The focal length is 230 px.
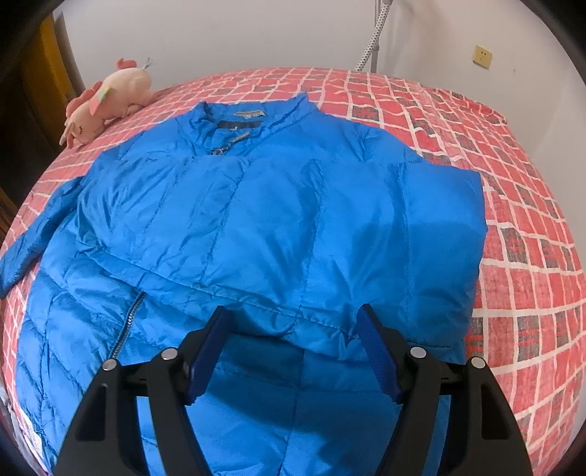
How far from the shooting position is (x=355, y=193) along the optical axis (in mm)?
162

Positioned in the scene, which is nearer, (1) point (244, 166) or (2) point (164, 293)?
(2) point (164, 293)

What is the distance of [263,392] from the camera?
0.099m

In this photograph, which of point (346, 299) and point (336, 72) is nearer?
point (346, 299)

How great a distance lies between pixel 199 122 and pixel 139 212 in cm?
16.2

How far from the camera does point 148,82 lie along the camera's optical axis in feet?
1.301

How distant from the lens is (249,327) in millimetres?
119

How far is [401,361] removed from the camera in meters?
0.069

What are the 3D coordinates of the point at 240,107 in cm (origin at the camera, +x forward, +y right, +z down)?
(27.9, -7.7, -21.0)

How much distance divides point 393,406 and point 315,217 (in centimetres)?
13.1

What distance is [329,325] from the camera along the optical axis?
120mm

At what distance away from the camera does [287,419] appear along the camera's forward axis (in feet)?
0.300

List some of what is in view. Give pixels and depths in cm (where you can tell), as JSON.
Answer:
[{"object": "pink plush unicorn toy", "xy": [106, 106]}, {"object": "bright blue quilted puffer jacket", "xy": [256, 205], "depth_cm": 15.7}, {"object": "zip", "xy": [128, 322], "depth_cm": 12.6}]

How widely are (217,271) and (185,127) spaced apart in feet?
0.760

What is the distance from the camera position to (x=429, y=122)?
27.2 cm

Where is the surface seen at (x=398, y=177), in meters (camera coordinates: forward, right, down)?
(0.165, 0.087, -0.060)

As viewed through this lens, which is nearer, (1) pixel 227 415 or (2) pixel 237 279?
(1) pixel 227 415

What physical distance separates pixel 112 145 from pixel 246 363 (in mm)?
494
